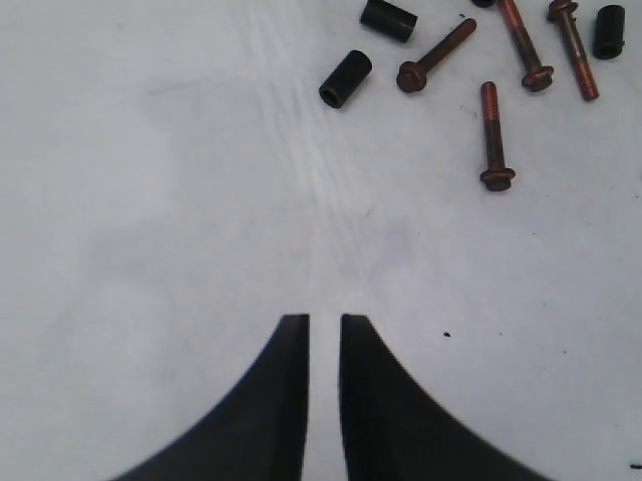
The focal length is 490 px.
the surface at (x=488, y=251) camera distance (centimeters) ... 30.2
measured depth of the surface at (x=295, y=363) (centimeters) ... 9.1
the surface at (x=609, y=32) distance from the surface at (x=566, y=239) (centimeters) ... 14.6
estimated depth of the surface at (x=490, y=54) (centimeters) ... 34.0
